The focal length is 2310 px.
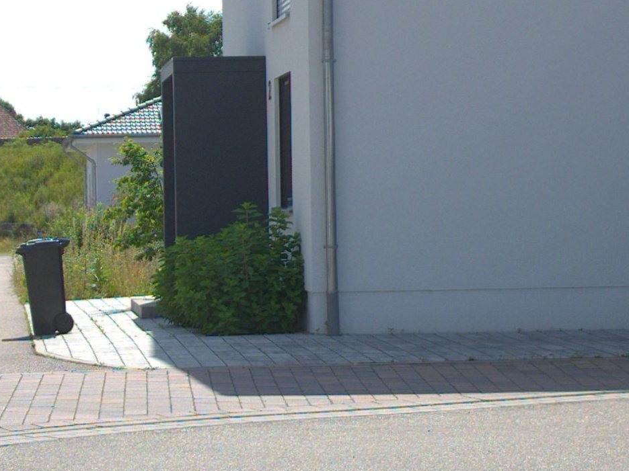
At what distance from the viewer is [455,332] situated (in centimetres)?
2158

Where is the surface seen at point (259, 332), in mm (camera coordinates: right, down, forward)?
(-520, 902, 21618)

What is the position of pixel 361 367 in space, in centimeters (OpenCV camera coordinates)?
(37, 104, 1837)

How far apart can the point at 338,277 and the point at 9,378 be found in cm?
455

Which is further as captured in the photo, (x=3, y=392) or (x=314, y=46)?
(x=314, y=46)

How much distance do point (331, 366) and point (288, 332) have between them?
132 inches

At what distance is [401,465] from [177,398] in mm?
3676

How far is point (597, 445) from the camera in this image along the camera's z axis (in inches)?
542

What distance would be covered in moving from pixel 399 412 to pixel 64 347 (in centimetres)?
593

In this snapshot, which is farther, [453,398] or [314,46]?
[314,46]

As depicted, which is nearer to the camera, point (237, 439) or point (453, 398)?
point (237, 439)

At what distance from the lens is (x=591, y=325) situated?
21.8 metres

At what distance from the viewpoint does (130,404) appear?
51.9 feet

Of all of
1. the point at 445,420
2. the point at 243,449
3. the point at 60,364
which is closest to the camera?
the point at 243,449

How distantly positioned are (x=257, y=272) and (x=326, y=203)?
1.05 meters

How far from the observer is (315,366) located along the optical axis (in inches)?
727

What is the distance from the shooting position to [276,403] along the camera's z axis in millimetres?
16139

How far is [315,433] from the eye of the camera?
571 inches

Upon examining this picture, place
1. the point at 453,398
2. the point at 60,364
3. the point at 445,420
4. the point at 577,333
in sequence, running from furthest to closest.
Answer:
the point at 577,333
the point at 60,364
the point at 453,398
the point at 445,420

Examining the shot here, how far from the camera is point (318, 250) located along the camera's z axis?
22.4 meters

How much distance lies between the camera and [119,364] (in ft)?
61.8

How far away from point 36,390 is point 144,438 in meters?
2.79

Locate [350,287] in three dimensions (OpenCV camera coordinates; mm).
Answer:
(330, 477, 21332)
